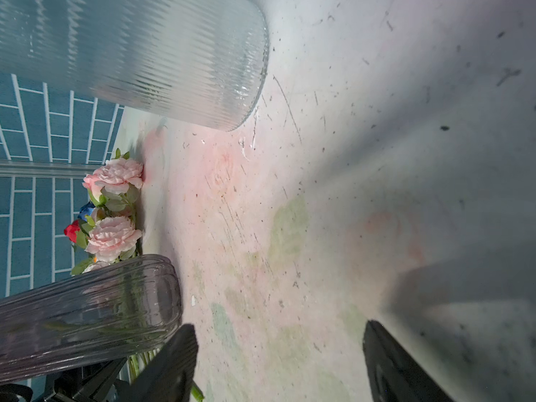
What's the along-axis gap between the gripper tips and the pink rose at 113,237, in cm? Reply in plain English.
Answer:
The pink rose at 113,237: 25.2 cm.
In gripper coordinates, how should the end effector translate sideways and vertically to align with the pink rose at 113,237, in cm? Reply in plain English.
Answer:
Go 25.8 cm left and 14.5 cm down.
